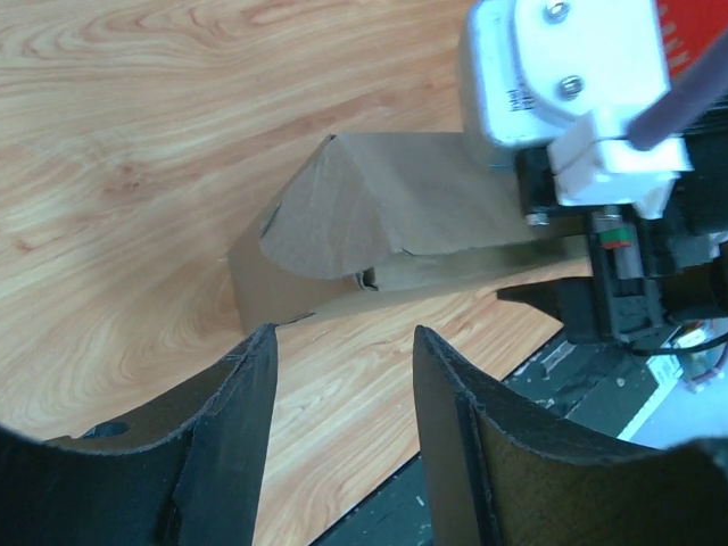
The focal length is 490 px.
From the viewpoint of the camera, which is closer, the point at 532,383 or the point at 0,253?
the point at 0,253

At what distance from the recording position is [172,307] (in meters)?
0.317

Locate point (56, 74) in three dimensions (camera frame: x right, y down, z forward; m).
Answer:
(-0.199, -0.128, 0.310)

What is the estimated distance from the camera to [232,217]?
347mm

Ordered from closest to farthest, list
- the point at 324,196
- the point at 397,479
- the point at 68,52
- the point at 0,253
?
the point at 324,196 → the point at 0,253 → the point at 68,52 → the point at 397,479

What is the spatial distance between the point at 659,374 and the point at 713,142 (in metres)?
0.435

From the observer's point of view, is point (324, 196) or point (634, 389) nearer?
point (324, 196)

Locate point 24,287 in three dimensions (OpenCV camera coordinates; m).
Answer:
(-0.200, 0.008, 0.281)

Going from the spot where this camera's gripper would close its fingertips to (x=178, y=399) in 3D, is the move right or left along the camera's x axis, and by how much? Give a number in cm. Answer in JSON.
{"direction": "left", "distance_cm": 2.7}

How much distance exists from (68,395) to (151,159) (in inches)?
6.25

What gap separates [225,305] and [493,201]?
20.8 cm

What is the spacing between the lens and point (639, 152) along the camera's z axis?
0.395 ft

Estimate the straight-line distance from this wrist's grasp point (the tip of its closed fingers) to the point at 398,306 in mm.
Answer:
251

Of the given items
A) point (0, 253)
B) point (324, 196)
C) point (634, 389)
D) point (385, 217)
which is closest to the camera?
point (385, 217)

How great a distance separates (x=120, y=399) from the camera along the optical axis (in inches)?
11.54

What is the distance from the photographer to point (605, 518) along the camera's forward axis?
0.046m

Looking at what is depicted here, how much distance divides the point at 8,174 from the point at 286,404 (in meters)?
0.226

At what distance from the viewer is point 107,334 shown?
0.973 feet

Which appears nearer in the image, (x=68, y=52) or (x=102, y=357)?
(x=102, y=357)

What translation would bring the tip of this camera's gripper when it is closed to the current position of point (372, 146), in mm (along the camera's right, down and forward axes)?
(9, -65, 31)

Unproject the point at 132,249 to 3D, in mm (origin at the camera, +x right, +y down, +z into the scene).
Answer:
(-150, -15, 312)

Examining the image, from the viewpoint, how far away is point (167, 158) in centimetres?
33.3

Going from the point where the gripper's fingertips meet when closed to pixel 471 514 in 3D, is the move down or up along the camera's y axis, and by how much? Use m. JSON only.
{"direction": "down", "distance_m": 0.020}

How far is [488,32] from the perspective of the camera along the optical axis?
13.1 centimetres

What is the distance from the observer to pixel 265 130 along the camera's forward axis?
14.60 inches

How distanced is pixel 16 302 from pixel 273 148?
0.198 meters
